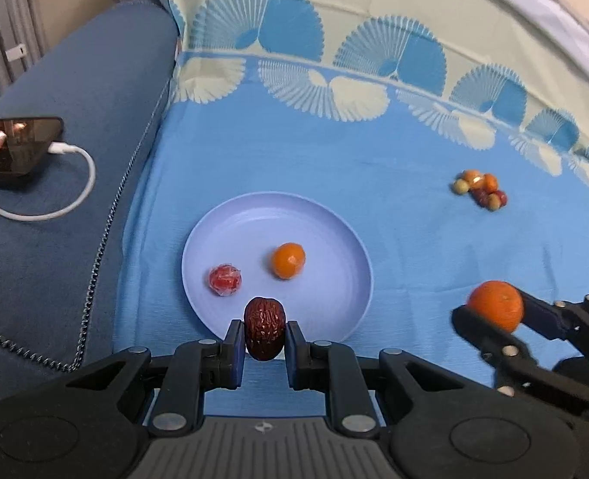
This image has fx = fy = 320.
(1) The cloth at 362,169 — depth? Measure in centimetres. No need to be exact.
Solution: 49 centimetres
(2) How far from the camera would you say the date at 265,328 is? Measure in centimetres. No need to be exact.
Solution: 14 centimetres
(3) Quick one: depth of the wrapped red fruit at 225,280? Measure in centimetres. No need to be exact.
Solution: 31 centimetres
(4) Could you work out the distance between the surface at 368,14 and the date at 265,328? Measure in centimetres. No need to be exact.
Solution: 66 centimetres
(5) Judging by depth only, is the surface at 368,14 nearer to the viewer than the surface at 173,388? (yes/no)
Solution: no
